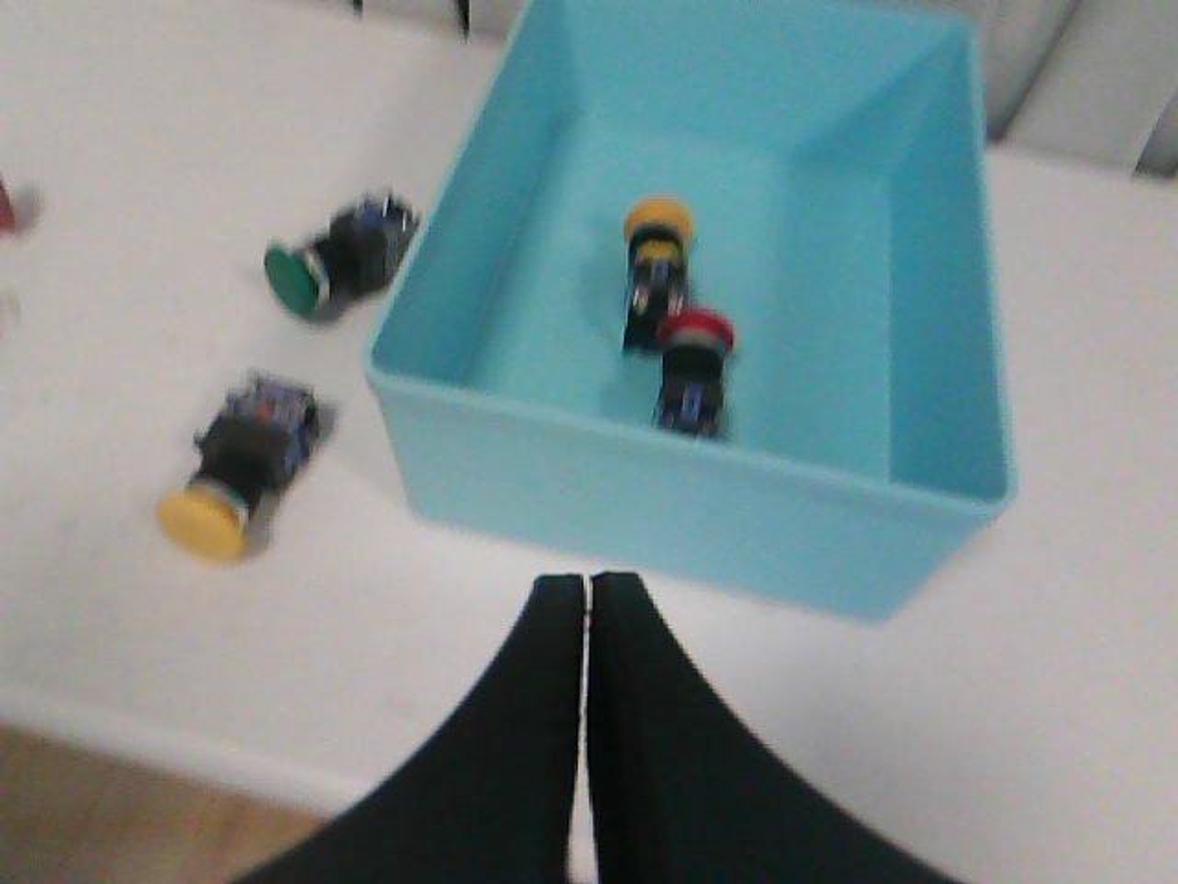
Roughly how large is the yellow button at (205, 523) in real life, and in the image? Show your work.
Physical size: about 3.7 cm
Opposite edges: (160, 501), (244, 543)
Apparent size = sqrt((244 - 160)^2 + (543 - 501)^2) = 94 px
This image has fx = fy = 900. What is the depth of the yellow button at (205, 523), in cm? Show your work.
Depth = focal length * physical size / apparent size = 900 * 3.7 / 94 = 35.4 cm
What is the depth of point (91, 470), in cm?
41.0
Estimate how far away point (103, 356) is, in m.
0.450
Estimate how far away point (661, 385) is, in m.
0.423
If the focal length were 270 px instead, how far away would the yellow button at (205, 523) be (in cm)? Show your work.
Depth = focal length * physical size / apparent size = 270 * 3.7 / 94 = 10.6 cm
